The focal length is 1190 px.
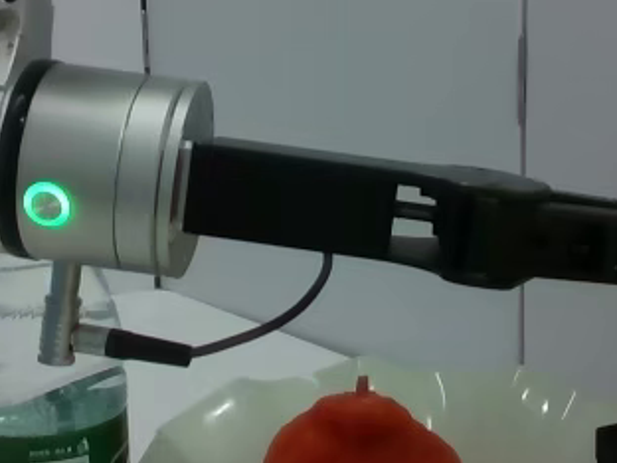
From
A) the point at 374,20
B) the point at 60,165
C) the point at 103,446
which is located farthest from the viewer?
the point at 374,20

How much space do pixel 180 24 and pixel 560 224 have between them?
62.5 cm

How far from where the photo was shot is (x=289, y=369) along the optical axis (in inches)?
30.17

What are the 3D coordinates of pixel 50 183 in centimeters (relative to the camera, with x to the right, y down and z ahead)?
(-7.1, -1.3, 32.7)

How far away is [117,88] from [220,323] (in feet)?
1.80

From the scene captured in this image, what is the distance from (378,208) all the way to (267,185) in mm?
31

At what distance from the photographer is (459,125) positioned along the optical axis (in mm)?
682

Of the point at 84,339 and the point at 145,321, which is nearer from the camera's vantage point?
the point at 84,339

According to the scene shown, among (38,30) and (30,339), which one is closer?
(38,30)

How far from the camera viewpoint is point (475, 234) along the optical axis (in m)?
0.32

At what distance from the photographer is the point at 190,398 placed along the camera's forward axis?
28.04 inches

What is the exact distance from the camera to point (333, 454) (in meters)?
0.47

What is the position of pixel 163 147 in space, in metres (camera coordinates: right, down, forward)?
(-0.040, -0.023, 0.325)

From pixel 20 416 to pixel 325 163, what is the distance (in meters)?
0.17

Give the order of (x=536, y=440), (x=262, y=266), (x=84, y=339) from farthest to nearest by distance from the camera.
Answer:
(x=262, y=266)
(x=536, y=440)
(x=84, y=339)

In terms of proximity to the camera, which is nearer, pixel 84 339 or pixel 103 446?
pixel 84 339

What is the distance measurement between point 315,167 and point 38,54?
0.09 m

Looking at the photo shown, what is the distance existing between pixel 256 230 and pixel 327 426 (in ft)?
0.57

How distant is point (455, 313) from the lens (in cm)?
70.8

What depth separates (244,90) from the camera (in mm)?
850

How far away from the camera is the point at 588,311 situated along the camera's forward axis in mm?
627

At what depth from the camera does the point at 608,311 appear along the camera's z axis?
2.026 ft

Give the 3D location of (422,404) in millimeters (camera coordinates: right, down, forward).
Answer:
(54, 82, 567)
